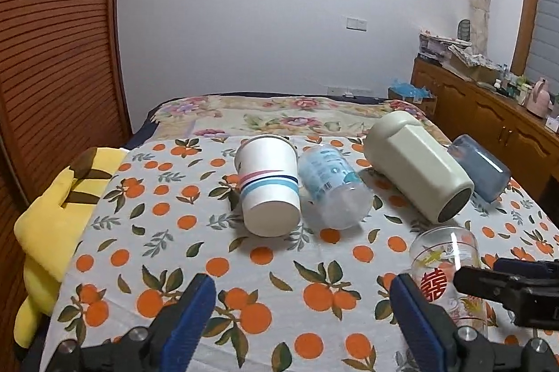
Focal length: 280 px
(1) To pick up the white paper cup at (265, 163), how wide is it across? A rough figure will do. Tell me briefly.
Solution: roughly 5 cm
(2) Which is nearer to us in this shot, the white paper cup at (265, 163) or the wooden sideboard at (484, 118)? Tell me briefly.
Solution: Should be the white paper cup.
